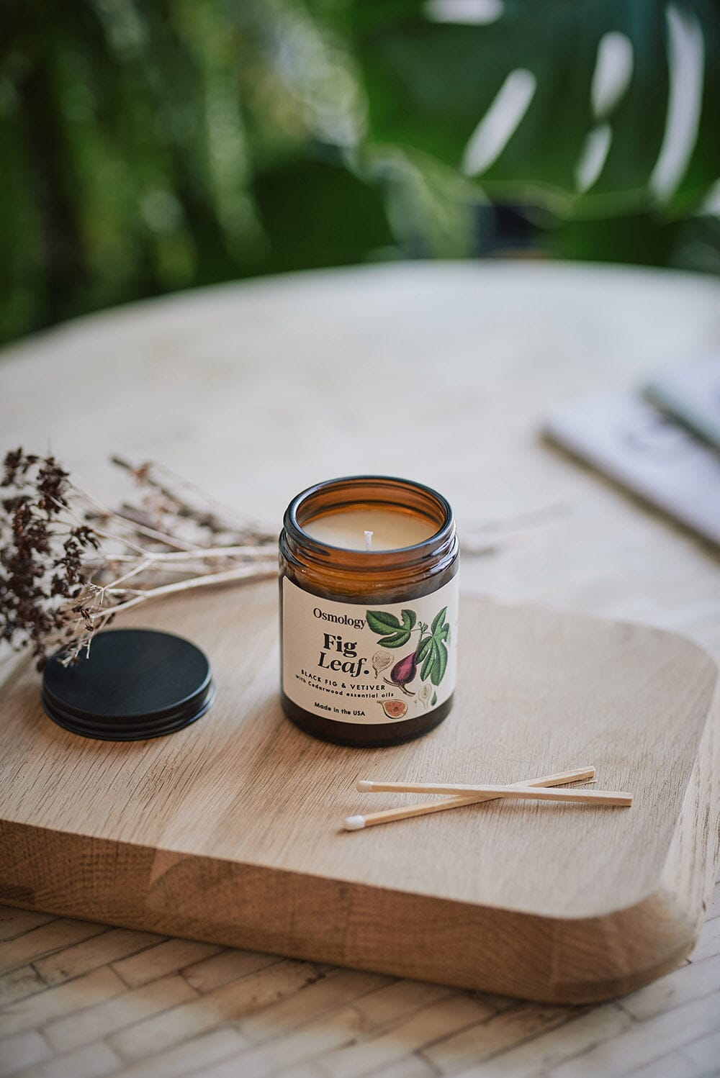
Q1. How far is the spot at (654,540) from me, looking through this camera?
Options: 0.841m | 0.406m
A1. 0.841m

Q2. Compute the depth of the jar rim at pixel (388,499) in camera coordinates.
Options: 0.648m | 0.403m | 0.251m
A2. 0.648m

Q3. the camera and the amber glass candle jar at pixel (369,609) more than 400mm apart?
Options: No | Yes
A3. Yes

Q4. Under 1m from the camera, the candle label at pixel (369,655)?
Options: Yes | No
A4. Yes

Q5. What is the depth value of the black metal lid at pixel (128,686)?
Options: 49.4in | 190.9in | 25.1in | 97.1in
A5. 25.1in

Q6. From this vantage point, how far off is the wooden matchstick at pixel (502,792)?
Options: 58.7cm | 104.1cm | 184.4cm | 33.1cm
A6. 58.7cm

